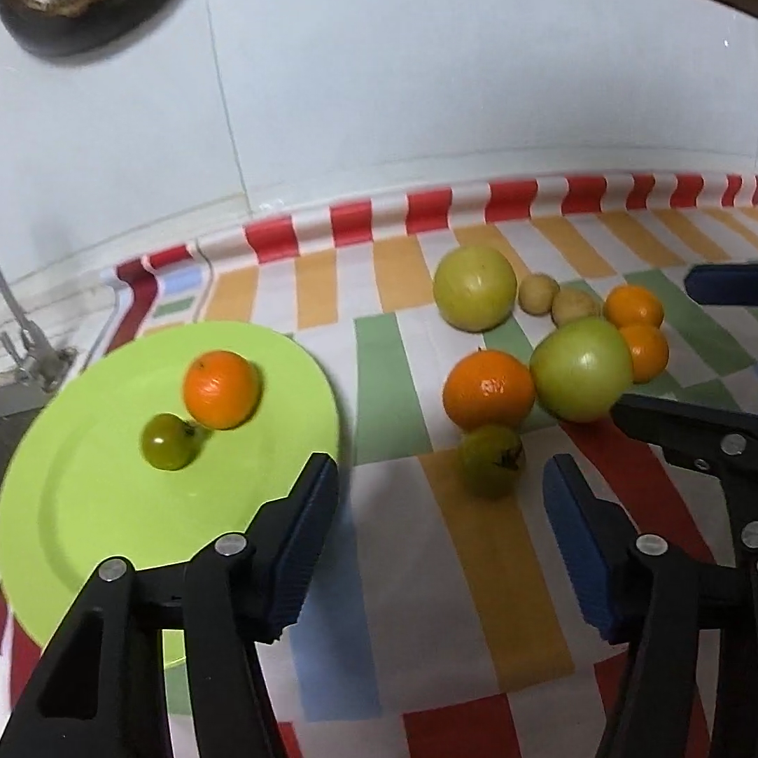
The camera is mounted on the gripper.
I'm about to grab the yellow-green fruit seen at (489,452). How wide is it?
approx. 2.5 cm

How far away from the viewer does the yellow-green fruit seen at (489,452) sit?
approx. 16.3 cm

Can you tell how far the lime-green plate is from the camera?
approx. 15.7 cm

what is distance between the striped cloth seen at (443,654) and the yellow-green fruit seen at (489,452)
approx. 8.0 cm

